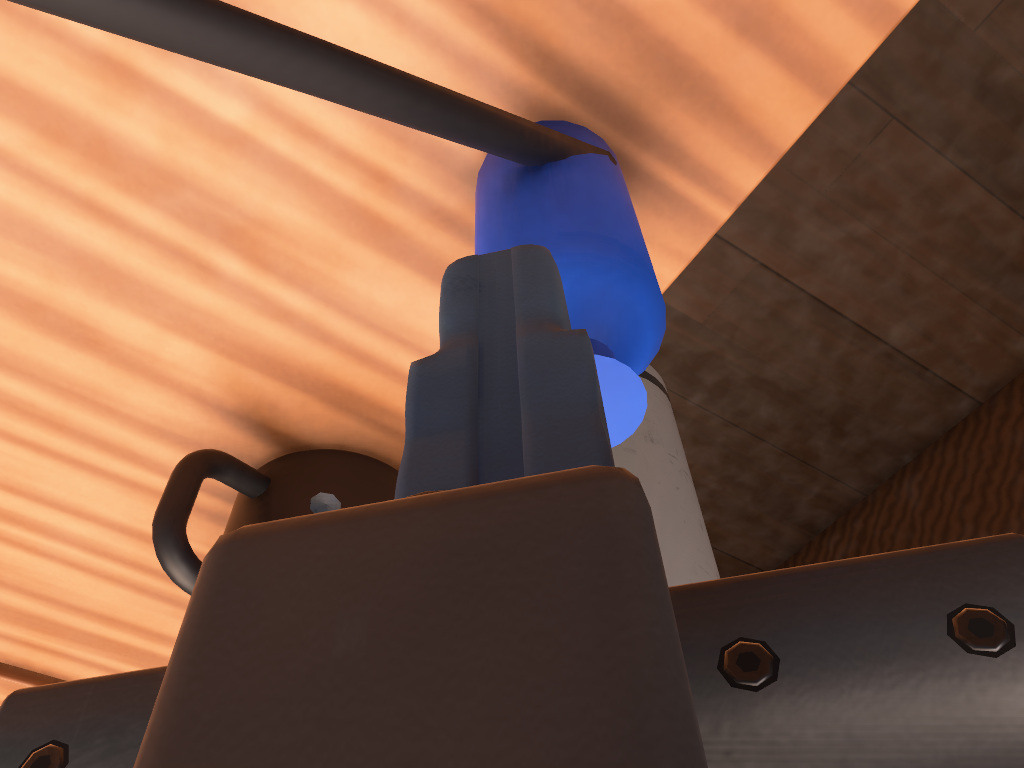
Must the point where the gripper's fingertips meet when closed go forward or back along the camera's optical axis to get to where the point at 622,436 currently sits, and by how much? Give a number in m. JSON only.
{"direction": "forward", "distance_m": 0.040}

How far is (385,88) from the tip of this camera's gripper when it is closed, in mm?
69

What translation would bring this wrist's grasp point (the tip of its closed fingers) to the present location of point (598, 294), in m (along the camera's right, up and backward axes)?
(0.021, 0.008, -0.041)

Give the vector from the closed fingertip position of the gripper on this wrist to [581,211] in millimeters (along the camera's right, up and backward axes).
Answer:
(18, 31, -58)

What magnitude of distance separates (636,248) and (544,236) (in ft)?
0.08

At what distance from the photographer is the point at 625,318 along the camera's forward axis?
20.2 centimetres

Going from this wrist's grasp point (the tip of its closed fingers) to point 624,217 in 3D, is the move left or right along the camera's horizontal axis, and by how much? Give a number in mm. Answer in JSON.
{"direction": "right", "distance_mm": 30}

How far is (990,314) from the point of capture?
1.22m

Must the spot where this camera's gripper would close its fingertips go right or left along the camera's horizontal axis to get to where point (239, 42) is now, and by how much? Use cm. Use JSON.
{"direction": "left", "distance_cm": 5.3}

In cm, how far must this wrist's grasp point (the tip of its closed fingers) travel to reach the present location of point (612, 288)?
5.0

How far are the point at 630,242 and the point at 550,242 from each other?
23 millimetres

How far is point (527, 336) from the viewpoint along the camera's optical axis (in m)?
0.12

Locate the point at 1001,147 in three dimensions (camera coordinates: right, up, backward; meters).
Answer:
(0.621, 0.300, -1.059)

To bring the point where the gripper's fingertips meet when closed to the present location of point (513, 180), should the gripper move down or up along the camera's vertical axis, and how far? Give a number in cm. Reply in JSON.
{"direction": "up", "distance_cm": 4.5}

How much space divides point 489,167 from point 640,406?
4.24 inches

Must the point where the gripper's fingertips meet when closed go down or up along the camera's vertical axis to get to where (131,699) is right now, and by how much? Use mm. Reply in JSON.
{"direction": "down", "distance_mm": 42}

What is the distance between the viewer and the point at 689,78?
0.852 ft

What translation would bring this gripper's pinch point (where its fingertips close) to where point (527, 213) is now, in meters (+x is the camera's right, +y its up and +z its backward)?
(0.004, 0.031, -0.062)

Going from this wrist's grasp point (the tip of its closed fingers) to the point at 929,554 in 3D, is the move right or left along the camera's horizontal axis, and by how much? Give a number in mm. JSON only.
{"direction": "right", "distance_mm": 35}

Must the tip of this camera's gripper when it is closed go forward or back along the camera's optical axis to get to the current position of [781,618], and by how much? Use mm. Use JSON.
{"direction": "back", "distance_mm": 89}
